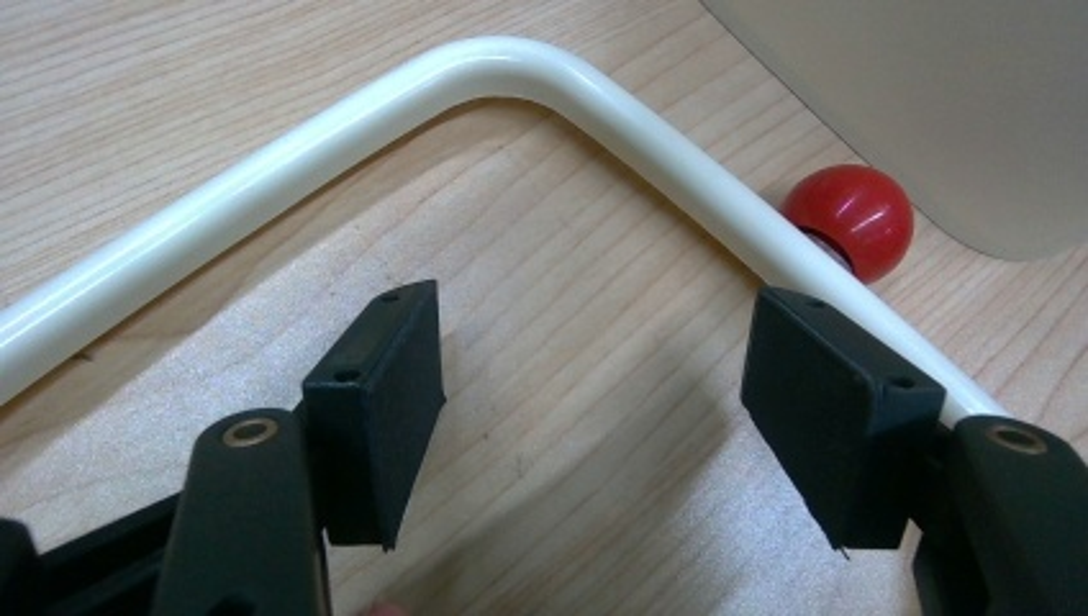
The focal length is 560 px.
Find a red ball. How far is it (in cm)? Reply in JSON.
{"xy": [848, 204], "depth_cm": 10.7}
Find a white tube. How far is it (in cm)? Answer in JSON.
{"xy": [496, 68], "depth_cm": 11.4}
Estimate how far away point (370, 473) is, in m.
0.064
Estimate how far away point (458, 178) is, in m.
0.122
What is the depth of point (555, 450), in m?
0.105
